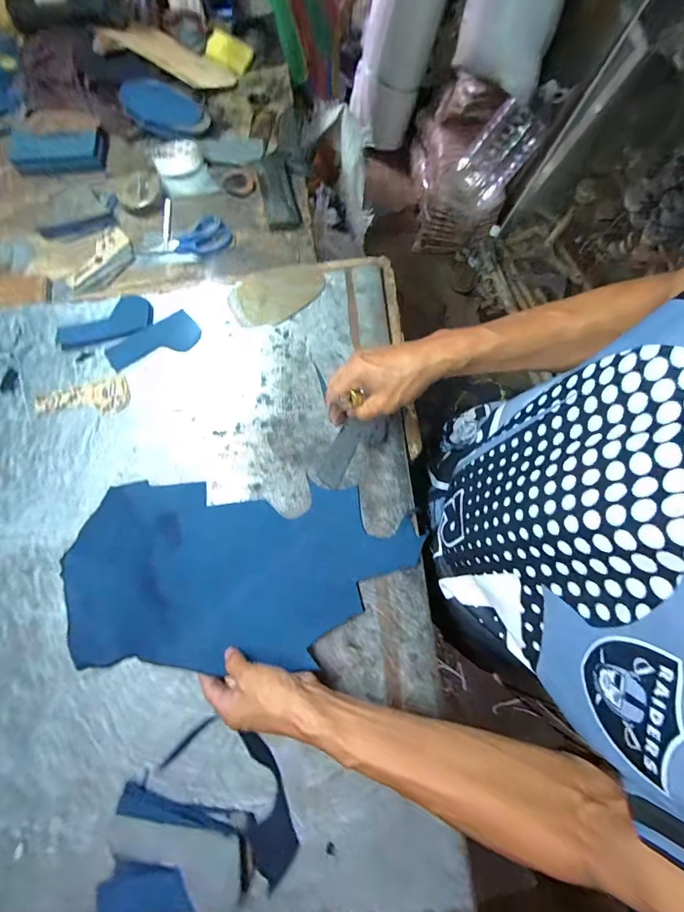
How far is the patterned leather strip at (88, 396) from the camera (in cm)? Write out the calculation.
Edges: (35, 412), (129, 388)
Real size: about 13.5 cm
Apparent size = sqrt((129 - 35)^2 + (412 - 388)^2) = 97 px
Focal length: about 380 px
Distance = focal length * real size / apparent size = 380 * 13.5 / 97 = 52.9 cm
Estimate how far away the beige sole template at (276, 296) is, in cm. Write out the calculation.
Edges: (228, 304), (325, 282)
Real size: about 14.8 cm
Apparent size = sqrt((325 - 228)^2 + (304 - 282)^2) = 99 px
Distance = focal length * real size / apparent size = 380 * 14.8 / 99 = 56.8 cm
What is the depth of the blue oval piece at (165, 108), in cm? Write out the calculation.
Edges: (120, 87), (208, 131)
Real size: about 18.4 cm
Apparent size = sqrt((208 - 120)^2 + (131 - 87)^2) = 98 px
Distance = focal length * real size / apparent size = 380 * 18.4 / 98 = 71.3 cm
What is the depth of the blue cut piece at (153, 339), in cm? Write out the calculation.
Edges: (110, 365), (197, 323)
Real size: about 14.0 cm
Apparent size = sqrt((197 - 110)^2 + (365 - 323)^2) = 97 px
Distance = focal length * real size / apparent size = 380 * 14.0 / 97 = 54.8 cm
